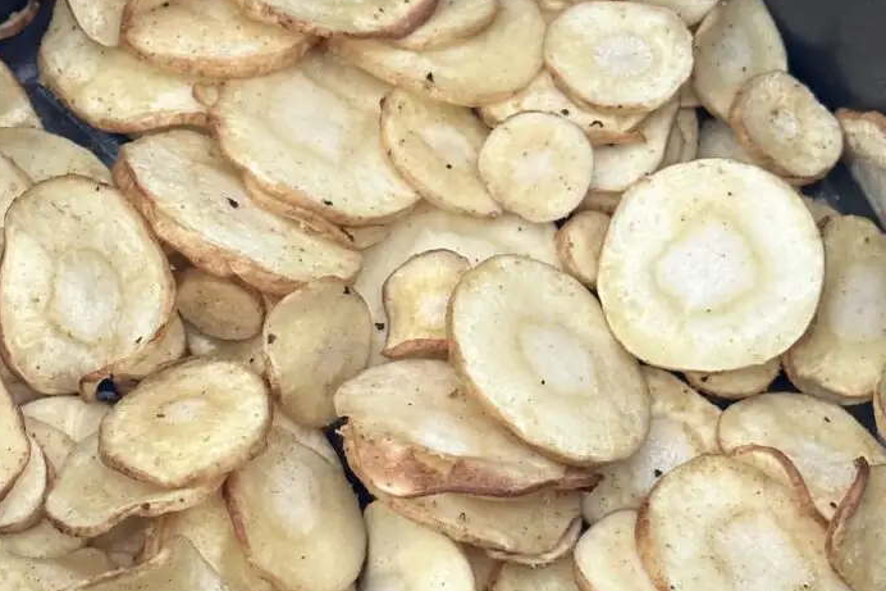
What's the overall length of the parsnip chip seen at <222, 217>, in cm? A rough figure will do.
The physical length of the parsnip chip seen at <222, 217> comes to roughly 5 cm.

If I'm looking through this camera, how far away is the parsnip chip seen at <222, 217>, in cm? A rough figure will do.
The picture puts the parsnip chip seen at <222, 217> at a depth of 38 cm.

Give me the range from the camera to the round vegetable slice seen at <747, 558>. Report lengths in cm. A rough figure will do.
The distance between the lens and the round vegetable slice seen at <747, 558> is 36 cm.

What's the as-the-crow-flies distance from the round vegetable slice seen at <747, 558> to the parsnip chip seen at <222, 217>, in cm? A rough figure will do.
Measured in 3D, the distance from the round vegetable slice seen at <747, 558> to the parsnip chip seen at <222, 217> is 12 cm.

